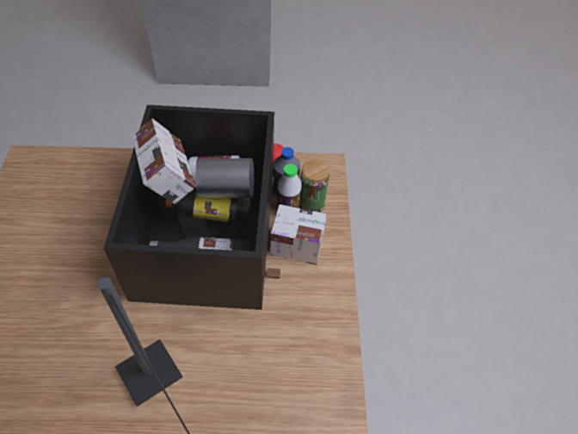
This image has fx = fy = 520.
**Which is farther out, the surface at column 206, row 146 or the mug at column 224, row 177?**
The surface at column 206, row 146

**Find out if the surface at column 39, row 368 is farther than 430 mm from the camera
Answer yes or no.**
Yes

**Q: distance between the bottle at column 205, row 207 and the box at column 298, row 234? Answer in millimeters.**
214 mm

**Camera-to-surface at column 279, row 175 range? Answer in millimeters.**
1264 mm

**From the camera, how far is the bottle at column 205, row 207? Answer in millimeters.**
1161 mm

